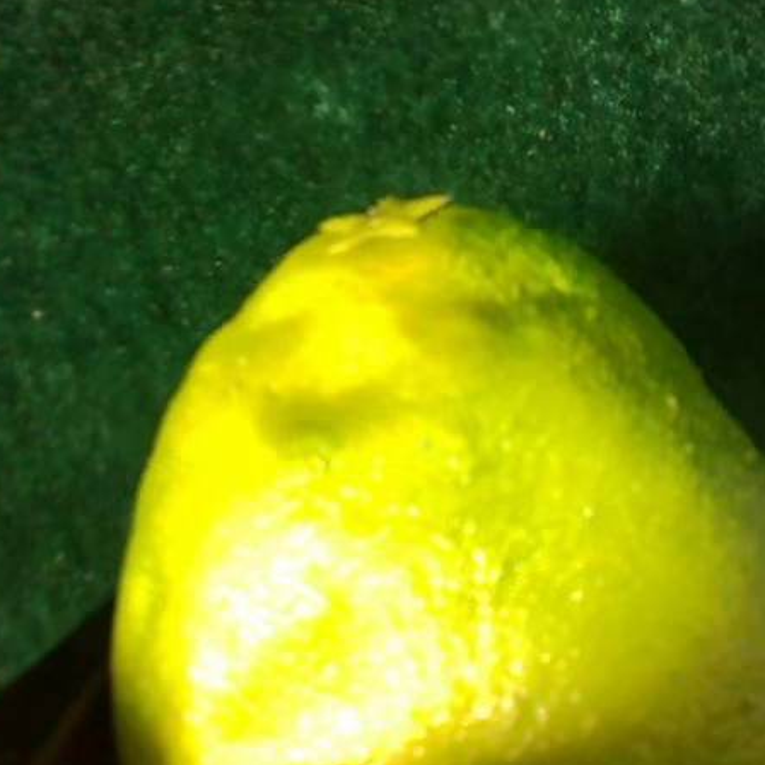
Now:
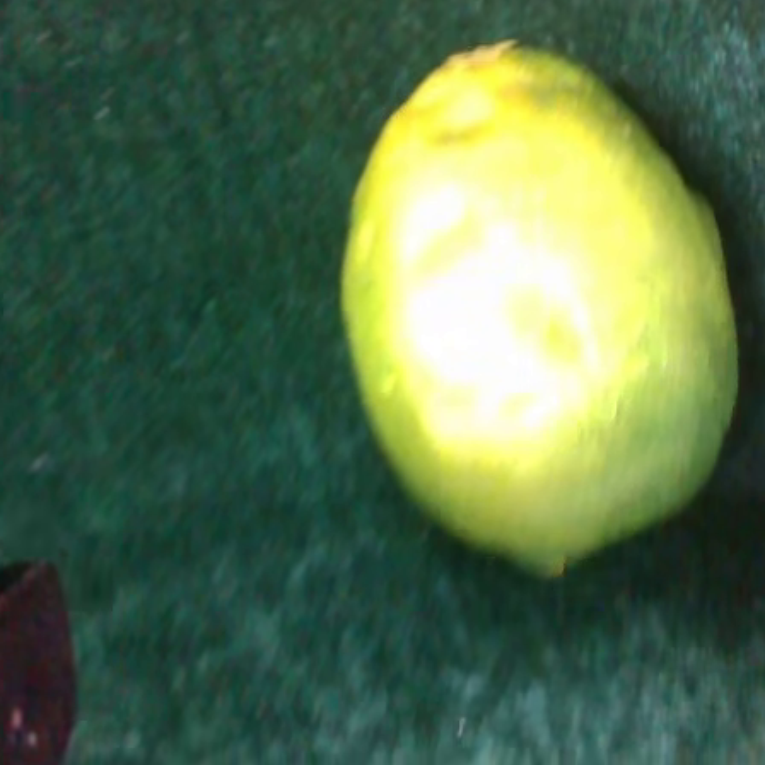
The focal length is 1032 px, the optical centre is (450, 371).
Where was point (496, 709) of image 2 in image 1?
out of view
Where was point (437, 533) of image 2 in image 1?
hidden
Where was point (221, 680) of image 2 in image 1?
out of view
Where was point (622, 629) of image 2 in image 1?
out of view
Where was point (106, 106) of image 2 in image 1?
[35, 311]
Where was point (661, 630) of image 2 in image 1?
out of view
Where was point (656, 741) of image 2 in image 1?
out of view
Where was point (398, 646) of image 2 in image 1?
out of view
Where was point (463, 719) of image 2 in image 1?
out of view
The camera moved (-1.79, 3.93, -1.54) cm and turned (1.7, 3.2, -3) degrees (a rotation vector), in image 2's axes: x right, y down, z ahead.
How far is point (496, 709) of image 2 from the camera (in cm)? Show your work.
In image 1: out of view, so can't triangulate
Estimated depth ≈ 22.6 cm
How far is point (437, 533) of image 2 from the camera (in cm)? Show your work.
In image 1: hidden, so can't triangulate
Estimated depth ≈ 21.5 cm
